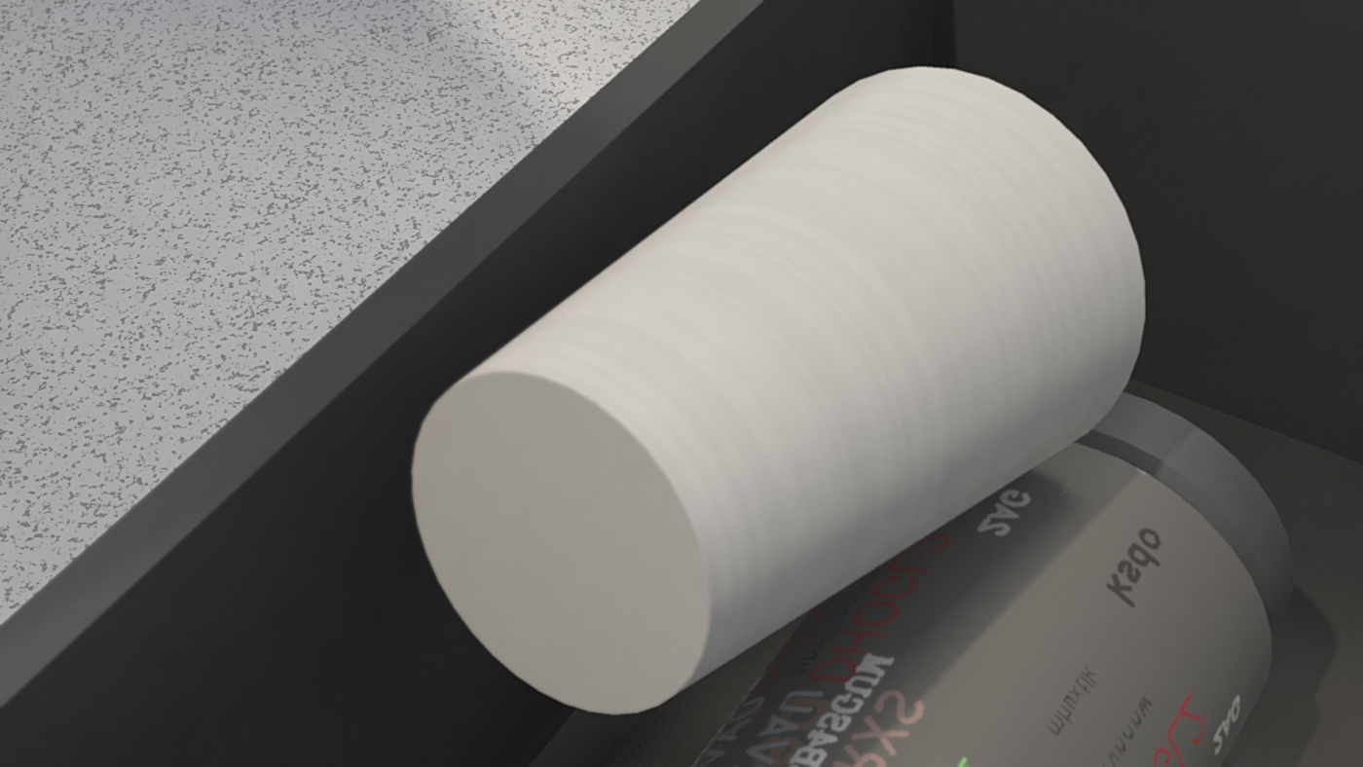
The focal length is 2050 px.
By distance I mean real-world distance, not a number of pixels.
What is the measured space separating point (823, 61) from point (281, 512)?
150 millimetres

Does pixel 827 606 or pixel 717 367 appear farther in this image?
pixel 827 606

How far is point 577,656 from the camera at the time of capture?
0.260 meters

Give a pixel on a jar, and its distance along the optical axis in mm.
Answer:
(1045, 622), 309 mm

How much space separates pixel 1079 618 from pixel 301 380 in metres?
0.122

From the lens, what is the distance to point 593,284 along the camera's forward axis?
270mm

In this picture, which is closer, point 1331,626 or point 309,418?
point 309,418

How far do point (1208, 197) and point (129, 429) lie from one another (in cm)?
23.5

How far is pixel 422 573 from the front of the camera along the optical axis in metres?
0.317

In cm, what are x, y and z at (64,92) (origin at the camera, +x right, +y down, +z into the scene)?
(-16.5, -7.8, 54.6)

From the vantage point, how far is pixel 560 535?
25.3 cm

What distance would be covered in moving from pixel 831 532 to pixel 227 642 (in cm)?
8.5

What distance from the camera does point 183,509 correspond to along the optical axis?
0.265 m

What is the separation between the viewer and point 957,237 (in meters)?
0.282

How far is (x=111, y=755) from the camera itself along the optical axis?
264 mm

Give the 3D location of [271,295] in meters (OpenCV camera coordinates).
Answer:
(-0.097, -0.021, 0.482)

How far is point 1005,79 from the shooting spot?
417 millimetres

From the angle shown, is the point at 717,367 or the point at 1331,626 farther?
the point at 1331,626
